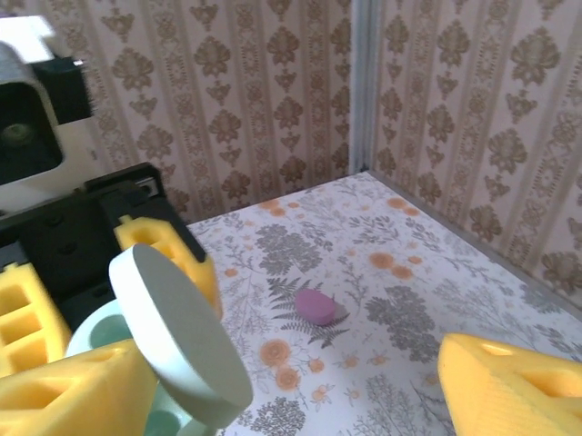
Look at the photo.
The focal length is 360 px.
The distance of pixel (526, 371) from the lid @ (177, 336) is about 0.076 meters.
As far as I can tell, the lid @ (177, 336) is 0.085 meters from the camera.
The range from the camera to pixel (550, 30) is 0.445 meters.
Measured from the camera, pixel (347, 218) sits behind pixel (421, 413) by 0.313 meters.
